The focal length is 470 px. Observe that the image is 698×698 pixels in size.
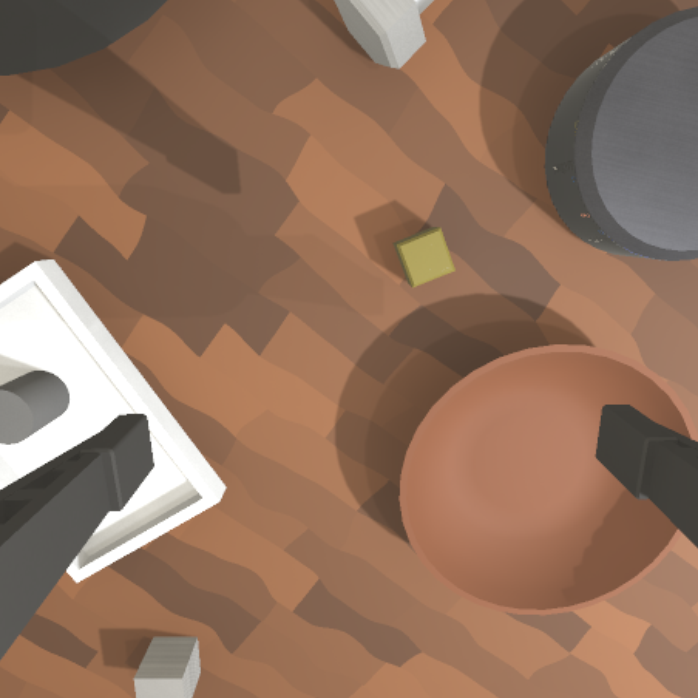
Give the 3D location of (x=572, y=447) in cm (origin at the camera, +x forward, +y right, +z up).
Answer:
(22.5, 10.7, -4.7)

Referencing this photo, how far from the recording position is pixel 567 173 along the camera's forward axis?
173 mm

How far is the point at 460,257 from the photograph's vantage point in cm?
20.5

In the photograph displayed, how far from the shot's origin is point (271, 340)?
0.708 ft

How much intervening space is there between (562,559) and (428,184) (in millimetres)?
189

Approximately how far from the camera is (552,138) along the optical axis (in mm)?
184

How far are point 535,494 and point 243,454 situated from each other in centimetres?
14.5

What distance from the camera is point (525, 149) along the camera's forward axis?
7.62 inches

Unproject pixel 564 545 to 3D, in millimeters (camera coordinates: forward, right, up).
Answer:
(231, 106, -97)

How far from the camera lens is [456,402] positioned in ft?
0.674

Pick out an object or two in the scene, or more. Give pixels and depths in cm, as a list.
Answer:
- cylinder (20, 406): 19.4 cm
- can (675, 138): 16.0 cm
- bowl (536, 482): 23.0 cm
- block (423, 257): 18.7 cm
- tray (45, 343): 21.3 cm

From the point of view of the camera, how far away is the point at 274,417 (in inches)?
8.88

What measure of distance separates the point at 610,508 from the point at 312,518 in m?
0.146

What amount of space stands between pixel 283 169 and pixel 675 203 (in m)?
0.150

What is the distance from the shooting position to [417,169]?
196mm
